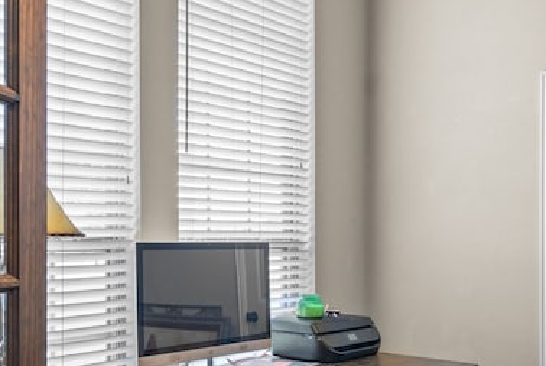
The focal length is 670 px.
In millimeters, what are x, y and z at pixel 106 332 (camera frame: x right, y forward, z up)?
(-613, 2446, -547)

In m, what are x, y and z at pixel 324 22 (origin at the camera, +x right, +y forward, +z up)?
(0.27, 3.57, 0.83)

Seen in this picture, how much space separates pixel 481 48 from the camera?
3.41 m

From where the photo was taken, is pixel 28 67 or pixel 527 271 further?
pixel 527 271

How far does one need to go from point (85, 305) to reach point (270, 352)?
837 mm

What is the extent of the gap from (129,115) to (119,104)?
0.19 feet

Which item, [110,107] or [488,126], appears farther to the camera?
[488,126]

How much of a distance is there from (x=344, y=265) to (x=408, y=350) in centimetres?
57

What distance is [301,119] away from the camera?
11.3 ft

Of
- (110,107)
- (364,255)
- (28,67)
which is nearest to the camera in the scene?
(28,67)

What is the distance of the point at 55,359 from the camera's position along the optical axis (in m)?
2.28

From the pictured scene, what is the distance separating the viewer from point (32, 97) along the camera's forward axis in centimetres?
125

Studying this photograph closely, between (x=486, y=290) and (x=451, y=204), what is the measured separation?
465 millimetres

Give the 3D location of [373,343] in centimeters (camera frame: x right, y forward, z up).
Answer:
(42, 277, -67)

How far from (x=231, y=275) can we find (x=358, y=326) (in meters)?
0.68

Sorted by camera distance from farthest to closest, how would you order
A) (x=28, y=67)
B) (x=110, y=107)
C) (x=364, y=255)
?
(x=364, y=255)
(x=110, y=107)
(x=28, y=67)

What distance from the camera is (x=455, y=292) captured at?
340 cm

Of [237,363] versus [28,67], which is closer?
[28,67]

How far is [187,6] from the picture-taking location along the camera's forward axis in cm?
285

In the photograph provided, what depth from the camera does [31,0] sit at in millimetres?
1262

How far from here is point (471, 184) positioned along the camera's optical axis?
339 cm

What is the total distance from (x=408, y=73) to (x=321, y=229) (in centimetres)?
98

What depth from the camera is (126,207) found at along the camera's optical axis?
2567 mm
